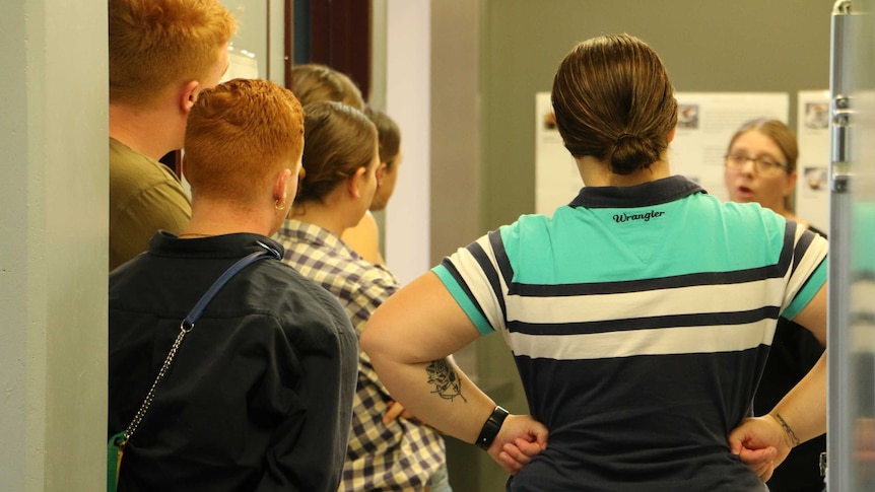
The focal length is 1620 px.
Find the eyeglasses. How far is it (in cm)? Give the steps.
Position in the image: (757, 163)
Endpoints: (726, 159), (786, 168)
Size in pixels = √((786 − 726)² + (168 − 159)²) = 61 px
Physical size ≈ 13.6 cm
Distance from the camera = focal length × physical size / size in pixels = 1620 × 13.6 / 61 = 361.2 cm
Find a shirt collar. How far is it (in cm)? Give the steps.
Position in the image: (636, 194)
Endpoints: (568, 204), (700, 187)
Size in pixels = √((700 − 568)² + (204 − 187)²) = 133 px
Physical size ≈ 19.3 cm
Distance from the camera = focal length × physical size / size in pixels = 1620 × 19.3 / 133 = 235.1 cm
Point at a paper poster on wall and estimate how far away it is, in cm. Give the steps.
Position in the image: (683, 151)
Endpoints: (535, 169), (787, 113)
Size in pixels = √((787 − 535)² + (169 − 113)²) = 258 px
Physical size ≈ 64.5 cm
Distance from the camera = focal length × physical size / size in pixels = 1620 × 64.5 / 258 = 405.0 cm
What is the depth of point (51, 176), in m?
2.138
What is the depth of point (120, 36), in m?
2.624
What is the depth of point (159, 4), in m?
2.626
